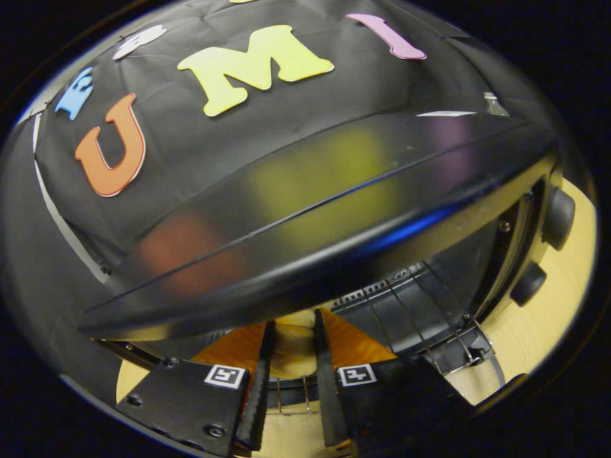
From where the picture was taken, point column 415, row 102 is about 38.8 cm away.
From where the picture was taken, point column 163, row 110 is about 34.0 cm away.
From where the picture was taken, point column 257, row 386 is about 5.7 cm away.
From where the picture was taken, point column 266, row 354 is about 8.5 cm away.
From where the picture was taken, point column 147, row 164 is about 38.2 cm away.
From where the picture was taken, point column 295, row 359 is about 10.2 cm away.
